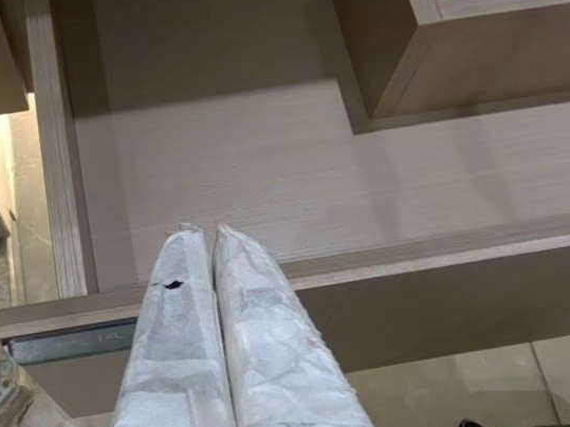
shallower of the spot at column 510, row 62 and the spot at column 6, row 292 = spot at column 510, row 62
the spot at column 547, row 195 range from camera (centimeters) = 59.0
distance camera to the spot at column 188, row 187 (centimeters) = 53.2
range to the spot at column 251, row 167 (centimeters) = 54.9
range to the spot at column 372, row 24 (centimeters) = 55.2
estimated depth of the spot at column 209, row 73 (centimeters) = 57.8
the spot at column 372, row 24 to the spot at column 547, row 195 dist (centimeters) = 19.5
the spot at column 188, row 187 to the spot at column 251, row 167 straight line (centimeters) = 5.3
